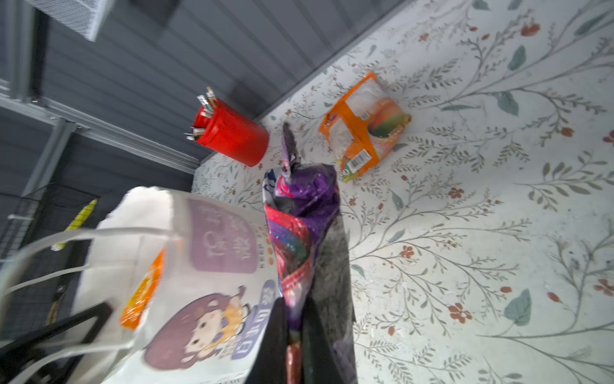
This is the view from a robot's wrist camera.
[request] If I'm looking through this camera, how far away is the point at (136, 284)?
[reply] 28.6cm
[request] Please tell me whether the point at (196, 242) or the point at (328, 102) is farther from the camera.
[reply] the point at (328, 102)
[request] Camera distance of the point at (499, 36)?
[reply] 27.7cm
[request] Depth of the point at (175, 24) from the viewer?
[reply] 43.8cm
[request] The point at (175, 24) to the point at (232, 102), how far?
[reply] 21.2cm
